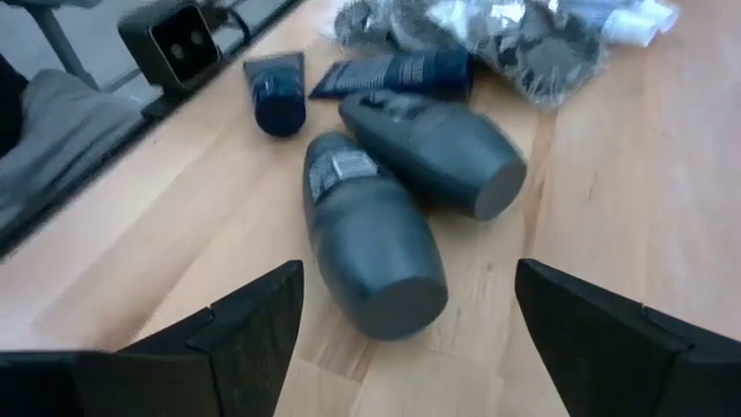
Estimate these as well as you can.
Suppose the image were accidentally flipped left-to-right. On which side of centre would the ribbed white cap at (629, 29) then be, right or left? Left.
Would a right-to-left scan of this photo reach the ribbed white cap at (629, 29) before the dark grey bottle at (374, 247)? Yes.
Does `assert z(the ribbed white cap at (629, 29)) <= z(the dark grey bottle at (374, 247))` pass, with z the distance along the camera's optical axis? No.
